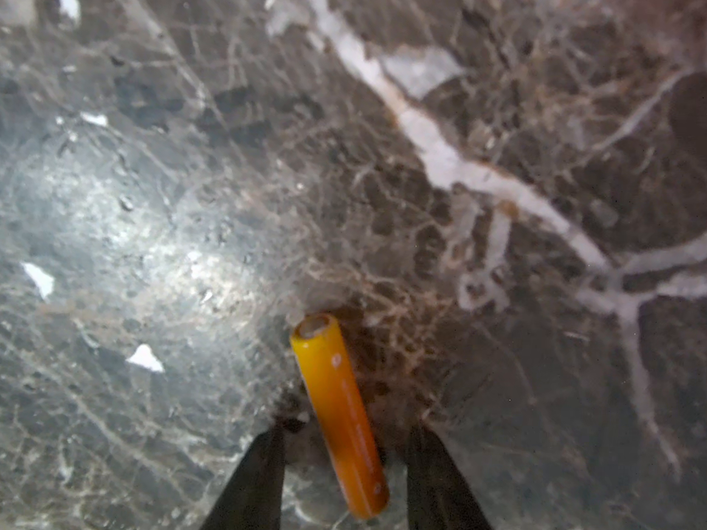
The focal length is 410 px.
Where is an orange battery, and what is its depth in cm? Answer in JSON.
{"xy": [319, 346], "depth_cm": 8.1}
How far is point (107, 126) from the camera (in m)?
0.081
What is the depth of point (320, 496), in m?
0.102
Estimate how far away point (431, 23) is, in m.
0.073
